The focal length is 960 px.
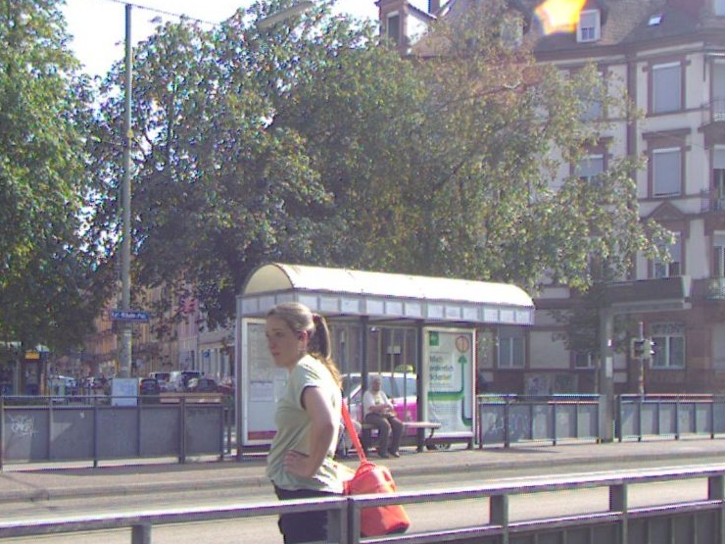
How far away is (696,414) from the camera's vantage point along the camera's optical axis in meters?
23.5

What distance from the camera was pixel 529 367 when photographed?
46356 mm

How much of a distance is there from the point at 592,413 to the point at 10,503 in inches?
548

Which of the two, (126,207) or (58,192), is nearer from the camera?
(58,192)

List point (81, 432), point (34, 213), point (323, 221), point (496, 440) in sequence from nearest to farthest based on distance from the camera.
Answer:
1. point (81, 432)
2. point (496, 440)
3. point (34, 213)
4. point (323, 221)

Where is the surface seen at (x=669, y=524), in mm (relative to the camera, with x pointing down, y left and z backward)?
(2375, -2898, -9957)

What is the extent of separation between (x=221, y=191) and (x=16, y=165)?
280 inches

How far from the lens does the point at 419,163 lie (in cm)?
2772

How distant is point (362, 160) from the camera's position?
90.6 ft

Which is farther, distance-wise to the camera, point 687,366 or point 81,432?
point 687,366

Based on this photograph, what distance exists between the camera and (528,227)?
108 ft

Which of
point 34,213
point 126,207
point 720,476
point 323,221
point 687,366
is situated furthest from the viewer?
point 687,366

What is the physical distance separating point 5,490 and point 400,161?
23273mm

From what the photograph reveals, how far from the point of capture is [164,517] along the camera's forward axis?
30.2ft

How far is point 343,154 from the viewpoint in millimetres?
28495

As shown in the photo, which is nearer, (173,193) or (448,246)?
(173,193)

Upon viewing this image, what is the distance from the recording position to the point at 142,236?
2868cm

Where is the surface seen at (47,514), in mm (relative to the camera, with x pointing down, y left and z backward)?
(2318, 3134, -9120)

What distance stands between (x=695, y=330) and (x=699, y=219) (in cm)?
462

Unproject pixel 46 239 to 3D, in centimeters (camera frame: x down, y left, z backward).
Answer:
(-86, 822, -2430)

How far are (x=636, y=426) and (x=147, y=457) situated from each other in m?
12.1

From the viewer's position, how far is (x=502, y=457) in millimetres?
15822

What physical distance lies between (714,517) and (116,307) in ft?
49.3
